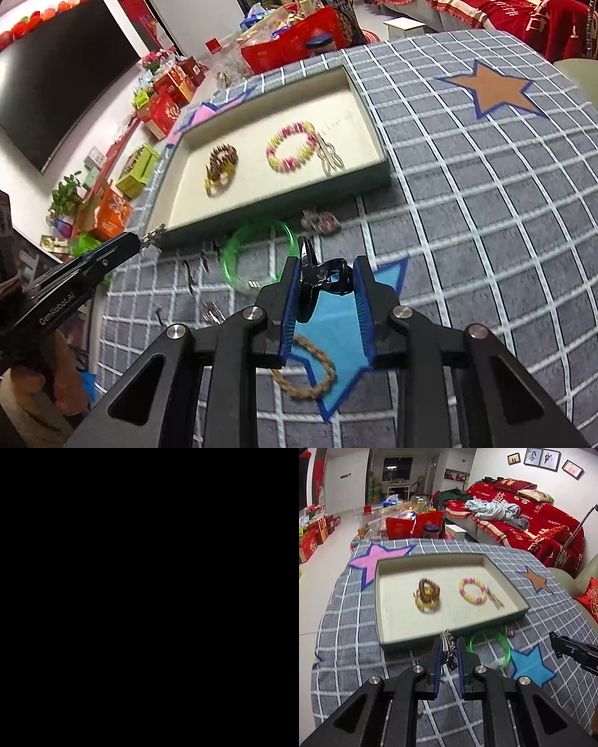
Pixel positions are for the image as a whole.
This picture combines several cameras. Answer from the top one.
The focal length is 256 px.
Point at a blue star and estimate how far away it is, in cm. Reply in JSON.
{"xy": [345, 328], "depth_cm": 16.8}
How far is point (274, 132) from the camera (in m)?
0.33
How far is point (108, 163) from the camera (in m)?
1.40
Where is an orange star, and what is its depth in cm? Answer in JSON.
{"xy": [497, 90], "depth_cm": 25.7}
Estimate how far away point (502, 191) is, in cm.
18.5
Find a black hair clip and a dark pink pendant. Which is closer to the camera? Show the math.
Black hair clip: pixel (322, 279), depth ≈ 11.0 cm
Dark pink pendant: pixel (322, 221), depth ≈ 21.9 cm
Depths: 11.0 < 21.9
Answer: black hair clip
